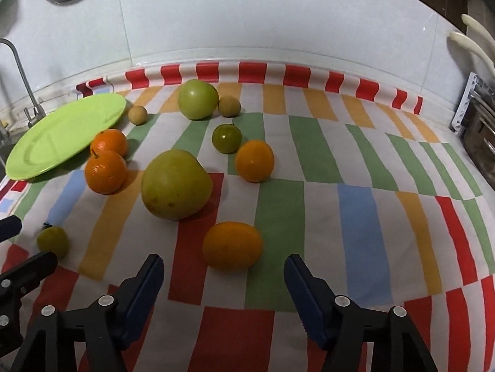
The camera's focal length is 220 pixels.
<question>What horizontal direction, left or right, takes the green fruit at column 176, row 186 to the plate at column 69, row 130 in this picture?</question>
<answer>Left</answer>
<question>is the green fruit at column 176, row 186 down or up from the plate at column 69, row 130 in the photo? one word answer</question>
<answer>Down</answer>
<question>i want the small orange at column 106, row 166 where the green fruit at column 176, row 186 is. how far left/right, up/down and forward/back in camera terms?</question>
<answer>Right: 69 mm, down: 19 mm, back: 32 mm</answer>
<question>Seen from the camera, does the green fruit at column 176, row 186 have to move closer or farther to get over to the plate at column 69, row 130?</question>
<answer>Farther</answer>
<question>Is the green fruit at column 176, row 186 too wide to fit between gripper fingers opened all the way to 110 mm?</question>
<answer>Nope</answer>
